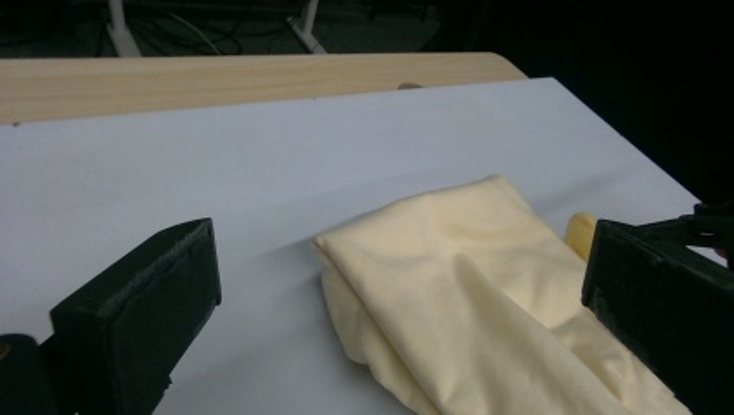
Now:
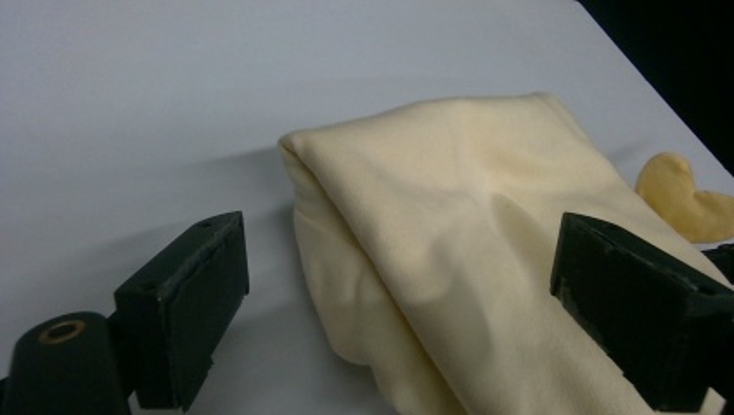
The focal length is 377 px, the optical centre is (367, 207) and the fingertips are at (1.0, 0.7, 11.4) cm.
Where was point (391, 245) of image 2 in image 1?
[373, 293]
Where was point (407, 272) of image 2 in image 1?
[383, 308]
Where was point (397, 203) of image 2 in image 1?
[376, 269]
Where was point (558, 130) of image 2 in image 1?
[502, 204]
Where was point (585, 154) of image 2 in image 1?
[525, 218]
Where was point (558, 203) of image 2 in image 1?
[504, 255]
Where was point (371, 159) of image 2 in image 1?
[361, 245]
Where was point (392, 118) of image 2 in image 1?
[375, 216]
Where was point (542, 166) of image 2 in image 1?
[491, 231]
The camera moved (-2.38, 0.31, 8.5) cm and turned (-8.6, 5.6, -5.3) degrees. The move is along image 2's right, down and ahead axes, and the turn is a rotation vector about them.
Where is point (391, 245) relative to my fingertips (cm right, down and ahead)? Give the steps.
In image 1: (373, 293)
Lens distortion: small
With the camera's turn undone = (373, 293) rotated by (8.6, -5.6, 5.3) degrees = (331, 234)
Shift in x = 331 − 391 = -60 px
Pixels from centre = 331 − 367 = -36 px
Depth = (focal length × move right − pixels from centre × move ahead) / shift = (377 × (-2.38) − (-36) × 8.5) / (-60) = (-897.26 − (-306)) / (-60) = -591.26 / (-60) = 9.9 cm
Right of the camera = (x − centre x) × depth / focal length = (391 − 367) × 9.9 / 377 = 0.6 cm
Down from the camera = (y − centre y) × depth / focal length = (245 − 207) × 9.9 / 377 = 1.0 cm
Offset = (right, down, depth) − fingertips = (0.6, 1.0, 9.9) − (1.0, 0.7, 11.4) = (-0.4, 0.3, -1.5) cm
Between the fingers? yes
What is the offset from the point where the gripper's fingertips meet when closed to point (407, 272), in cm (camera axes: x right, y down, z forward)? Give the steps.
In image 1: (383, 308)
Lens distortion: small
With the camera's turn undone = (383, 308) rotated by (8.6, -5.6, 5.3) degrees = (340, 249)
Shift in x = 340 − 407 = -67 px
Pixels from centre = 340 − 367 = -27 px
Depth = (focal length × move right − pixels from centre × move ahead) / shift = (377 × (-2.38) − (-27) × 8.5) / (-67) = (-897.26 − (-229.5)) / (-67) = -667.76 / (-67) = 10.0 cm
Right of the camera = (x − centre x) × depth / focal length = (407 − 367) × 10.0 / 377 = 1.1 cm
Down from the camera = (y − centre y) × depth / focal length = (272 − 207) × 10.0 / 377 = 1.7 cm
Offset = (right, down, depth) − fingertips = (1.1, 1.7, 10.0) − (1.0, 0.7, 11.4) = (0.1, 1.0, -1.4) cm
Between the fingers? yes
